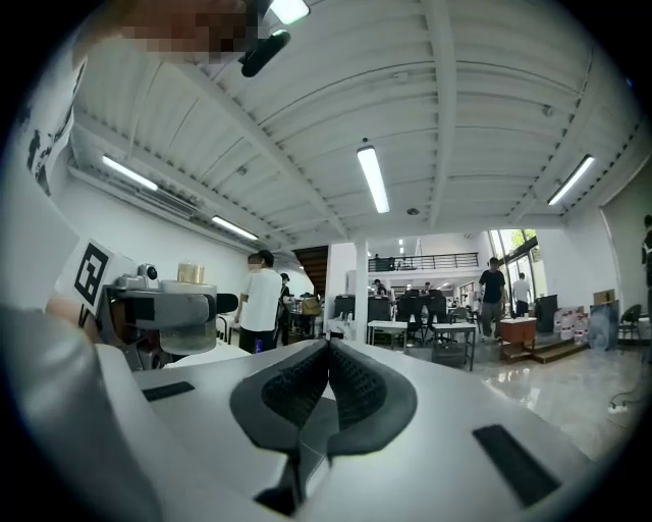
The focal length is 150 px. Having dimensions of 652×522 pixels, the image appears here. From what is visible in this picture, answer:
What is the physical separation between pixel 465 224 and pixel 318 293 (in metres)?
5.027

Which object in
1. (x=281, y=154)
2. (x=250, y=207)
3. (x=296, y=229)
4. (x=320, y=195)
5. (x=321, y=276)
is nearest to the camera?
(x=281, y=154)

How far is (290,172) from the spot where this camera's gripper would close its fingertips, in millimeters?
2406

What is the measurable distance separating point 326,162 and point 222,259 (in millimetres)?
4280

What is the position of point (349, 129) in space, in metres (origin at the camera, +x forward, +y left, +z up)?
(1.477, -0.254, 1.563)

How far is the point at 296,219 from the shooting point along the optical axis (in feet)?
11.898

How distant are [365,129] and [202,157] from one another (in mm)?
2445

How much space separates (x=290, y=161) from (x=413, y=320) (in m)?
3.690

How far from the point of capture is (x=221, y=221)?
9.743ft

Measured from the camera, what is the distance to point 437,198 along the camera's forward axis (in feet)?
6.901

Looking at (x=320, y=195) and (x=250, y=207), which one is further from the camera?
(x=250, y=207)

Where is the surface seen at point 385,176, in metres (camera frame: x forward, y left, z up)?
(2.136, -0.889, 1.334)

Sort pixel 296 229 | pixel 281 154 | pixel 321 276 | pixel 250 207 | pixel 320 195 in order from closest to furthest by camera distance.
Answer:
1. pixel 281 154
2. pixel 320 195
3. pixel 250 207
4. pixel 296 229
5. pixel 321 276

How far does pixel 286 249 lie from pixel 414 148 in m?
4.202

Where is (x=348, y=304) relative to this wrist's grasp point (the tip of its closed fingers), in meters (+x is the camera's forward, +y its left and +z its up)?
(3.506, -0.501, -0.947)

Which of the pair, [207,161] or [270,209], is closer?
[207,161]

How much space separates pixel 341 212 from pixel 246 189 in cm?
199.3

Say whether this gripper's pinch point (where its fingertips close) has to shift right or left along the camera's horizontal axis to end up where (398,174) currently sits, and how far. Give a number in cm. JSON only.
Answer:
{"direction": "right", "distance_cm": 108.3}

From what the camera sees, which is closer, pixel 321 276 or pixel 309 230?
pixel 309 230

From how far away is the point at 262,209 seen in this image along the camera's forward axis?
3244 mm

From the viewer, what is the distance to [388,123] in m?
1.323

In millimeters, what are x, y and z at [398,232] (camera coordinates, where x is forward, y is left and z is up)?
(3381, -1644, 694)

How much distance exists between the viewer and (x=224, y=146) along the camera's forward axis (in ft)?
5.376

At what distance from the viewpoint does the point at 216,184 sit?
7.775 feet

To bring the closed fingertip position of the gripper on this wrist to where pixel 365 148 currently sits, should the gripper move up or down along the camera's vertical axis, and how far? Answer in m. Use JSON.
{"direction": "up", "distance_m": 1.283}

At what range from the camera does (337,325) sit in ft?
9.549

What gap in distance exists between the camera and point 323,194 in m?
2.695
